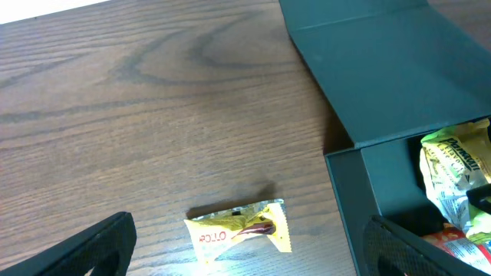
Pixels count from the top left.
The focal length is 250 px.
Please report the up or down distance, in the wrist camera image, between the gripper's pointing line and the lid. Report lengths in cm. Roughly is fine.
=> up 2
how far the yellow packet at 219,229 from gripper fingers
Report lengths in cm. Roughly is fine. Number only.
=> 17
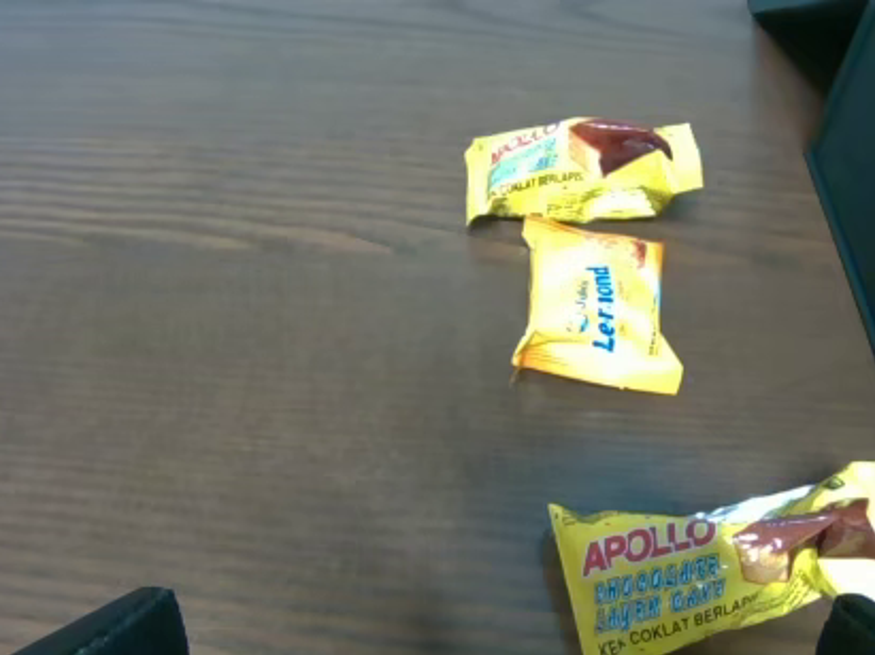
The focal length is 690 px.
how far the yellow packet at 678,577 from gripper fingers
Report lengths in cm. Roughly is fine. Number only.
=> 11
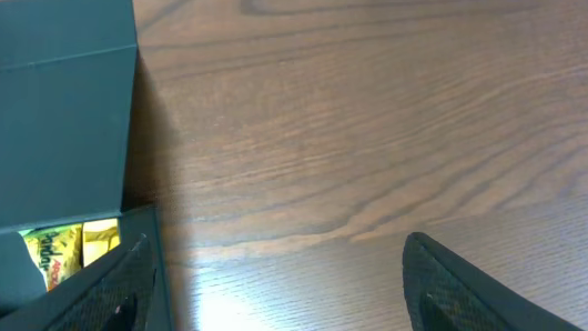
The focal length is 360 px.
how far the yellow packet at 52,242 from gripper fingers
Report lengths in cm. Roughly is fine. Number only.
=> 32
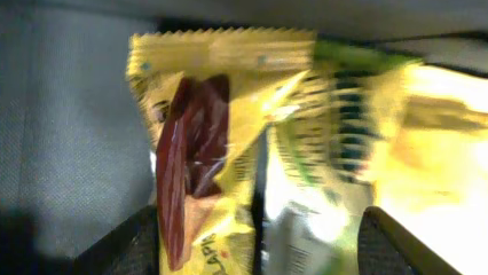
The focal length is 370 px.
how far the yellow packet at 213,79 from gripper fingers
Report lengths in cm. Roughly is fine. Number only.
=> 4
